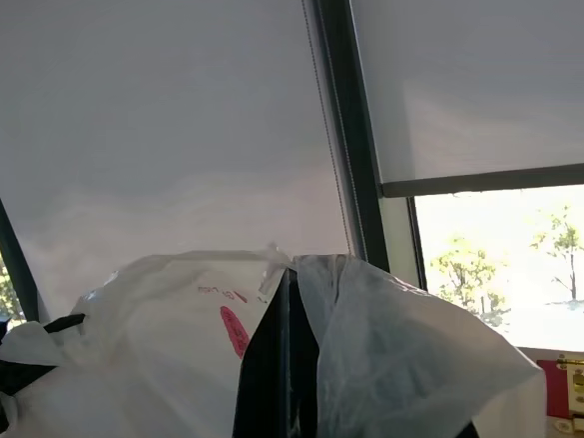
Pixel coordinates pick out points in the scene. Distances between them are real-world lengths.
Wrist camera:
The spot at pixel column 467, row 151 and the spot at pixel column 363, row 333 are 61.8 cm apart.
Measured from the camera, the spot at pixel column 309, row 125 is 72.1 cm away.
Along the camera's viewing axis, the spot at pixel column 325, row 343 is 7.3 cm out.
